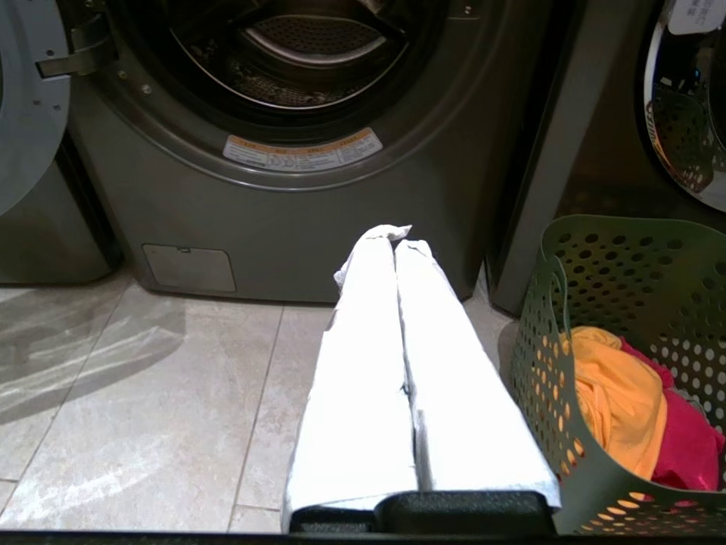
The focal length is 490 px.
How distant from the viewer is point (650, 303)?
0.799 metres

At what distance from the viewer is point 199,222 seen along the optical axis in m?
0.826

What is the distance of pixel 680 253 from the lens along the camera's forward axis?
0.732m

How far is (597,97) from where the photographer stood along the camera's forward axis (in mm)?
645

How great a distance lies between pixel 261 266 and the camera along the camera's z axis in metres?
0.895

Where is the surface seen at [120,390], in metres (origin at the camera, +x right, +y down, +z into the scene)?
(-0.425, 0.206, 0.837)

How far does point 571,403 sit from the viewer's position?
519 millimetres

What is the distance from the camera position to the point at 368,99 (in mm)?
707

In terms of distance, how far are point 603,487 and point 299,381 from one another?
1.670ft

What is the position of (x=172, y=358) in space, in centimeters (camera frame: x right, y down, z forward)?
(-35.2, 15.8, 88.8)

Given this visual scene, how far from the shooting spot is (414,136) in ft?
2.363

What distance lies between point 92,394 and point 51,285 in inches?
12.14

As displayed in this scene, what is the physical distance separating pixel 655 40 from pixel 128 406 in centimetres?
92.0

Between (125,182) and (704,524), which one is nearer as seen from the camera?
(704,524)

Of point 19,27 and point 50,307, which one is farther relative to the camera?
point 50,307

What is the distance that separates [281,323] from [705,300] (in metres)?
0.698

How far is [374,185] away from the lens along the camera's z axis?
2.514ft

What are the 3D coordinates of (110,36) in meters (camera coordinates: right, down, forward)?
(-0.338, -0.315, 0.643)

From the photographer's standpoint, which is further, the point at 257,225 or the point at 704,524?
the point at 257,225

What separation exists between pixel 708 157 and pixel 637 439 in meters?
0.386

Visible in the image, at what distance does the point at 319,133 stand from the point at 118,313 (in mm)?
554
